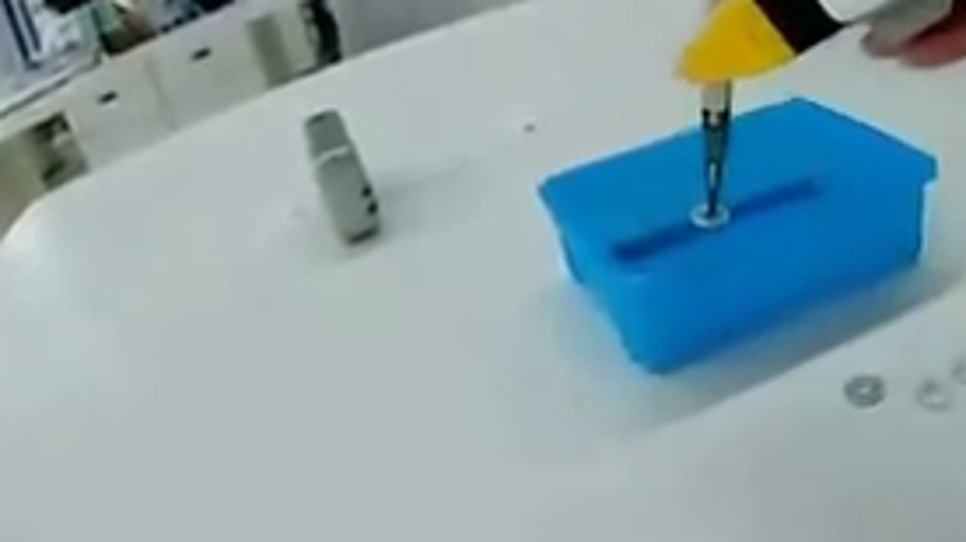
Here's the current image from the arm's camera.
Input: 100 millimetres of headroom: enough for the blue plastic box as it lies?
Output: yes
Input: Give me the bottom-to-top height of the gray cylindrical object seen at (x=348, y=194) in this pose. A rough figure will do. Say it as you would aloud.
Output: sixty-nine millimetres
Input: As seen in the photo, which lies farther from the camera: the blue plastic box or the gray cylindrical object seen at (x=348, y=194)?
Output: the gray cylindrical object
